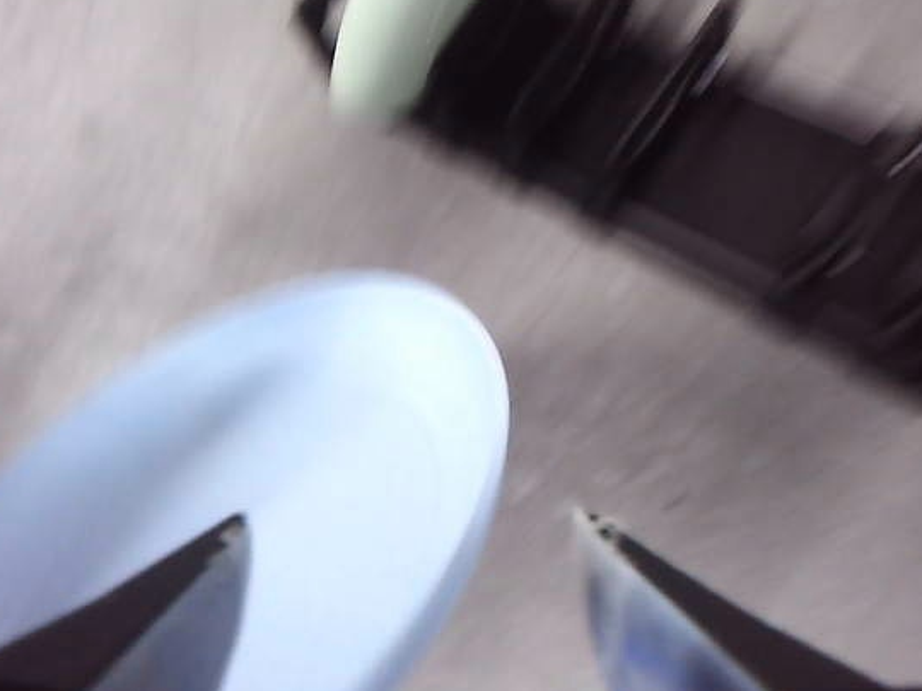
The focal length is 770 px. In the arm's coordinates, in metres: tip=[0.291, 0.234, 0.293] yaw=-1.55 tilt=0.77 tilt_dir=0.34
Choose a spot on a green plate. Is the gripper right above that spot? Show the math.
Green plate: pixel (388, 38)
Where the gripper would land: (584, 624)
Error right in the image ~ -0.063 m
Error up in the image ~ 0.262 m
Image right, in the arm's axes = (cos(yaw), sin(yaw)) = (cos(-1.55), sin(-1.55)) = (0.021, -1.000)
Image up, in the arm's axes = (-sin(yaw), cos(yaw)) = (1.000, 0.021)
Move = error right * image right + error up * image up = -0.063 * (0.021, -1.000) + 0.262 * (1.000, 0.021) = (0.261, 0.069) m
New position = tip + move = (0.291, 0.234) + (0.261, 0.069) = (0.552, 0.303) m
Distance to move = sqrt(0.261**2 + 0.069**2) = 0.270 m
Lined up (within 0.02 m)? 0.270 >= 0.02, so no
